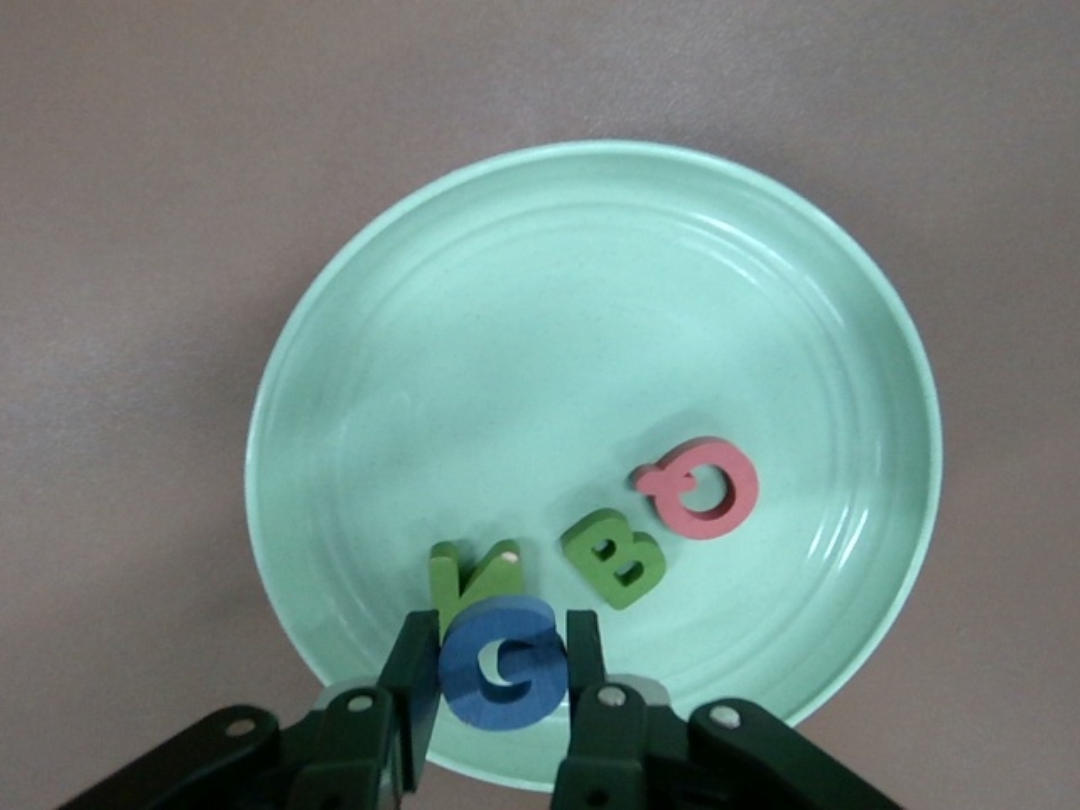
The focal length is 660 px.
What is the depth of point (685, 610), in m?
0.219
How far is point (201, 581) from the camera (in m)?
0.213
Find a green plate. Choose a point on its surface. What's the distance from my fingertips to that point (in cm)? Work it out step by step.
Where the fingertips would meet: at (500, 645), depth ≈ 16.4 cm
Green plate: at (557, 338), depth ≈ 19.4 cm
Ahead = object depth - fingertip depth = 19.4 - 16.4 = 3.0 cm
Right of the fingertips ≈ 1.5 cm
Down from the fingertips ≈ -8.0 cm
Distance = √(ahead² + right² + down²) = √(3.0² + 1.5² + (-8.0)²) = 8.7 cm
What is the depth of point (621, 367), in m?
0.197
